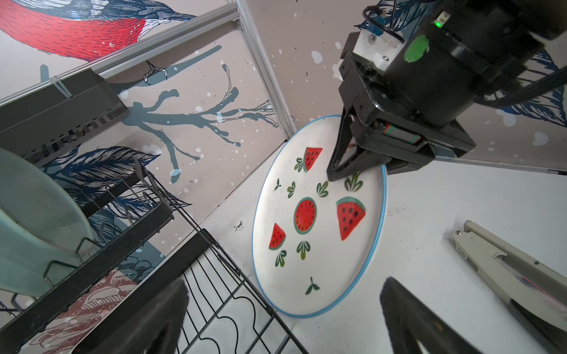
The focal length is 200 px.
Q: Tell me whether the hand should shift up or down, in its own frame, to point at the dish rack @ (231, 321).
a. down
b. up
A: a.
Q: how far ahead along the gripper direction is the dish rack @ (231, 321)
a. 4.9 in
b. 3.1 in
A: a.
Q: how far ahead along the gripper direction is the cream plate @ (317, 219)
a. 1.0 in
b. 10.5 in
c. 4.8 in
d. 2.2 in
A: c.
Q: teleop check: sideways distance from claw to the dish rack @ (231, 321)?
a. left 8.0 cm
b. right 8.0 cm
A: a.
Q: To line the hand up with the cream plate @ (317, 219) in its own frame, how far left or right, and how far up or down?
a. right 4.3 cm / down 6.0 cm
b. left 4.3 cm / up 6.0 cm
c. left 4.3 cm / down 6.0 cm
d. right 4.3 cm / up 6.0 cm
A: a.
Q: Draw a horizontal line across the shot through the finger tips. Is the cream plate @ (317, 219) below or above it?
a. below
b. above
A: b.
